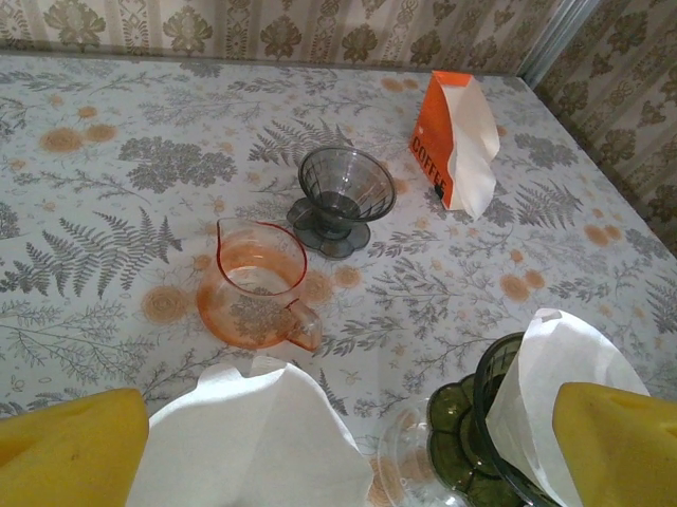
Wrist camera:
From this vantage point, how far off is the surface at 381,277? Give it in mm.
473 millimetres
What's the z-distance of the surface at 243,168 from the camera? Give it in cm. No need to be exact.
51 centimetres
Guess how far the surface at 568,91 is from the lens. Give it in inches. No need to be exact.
33 inches
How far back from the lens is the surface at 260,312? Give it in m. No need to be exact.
0.37 metres
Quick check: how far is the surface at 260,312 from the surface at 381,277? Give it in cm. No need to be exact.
16 centimetres
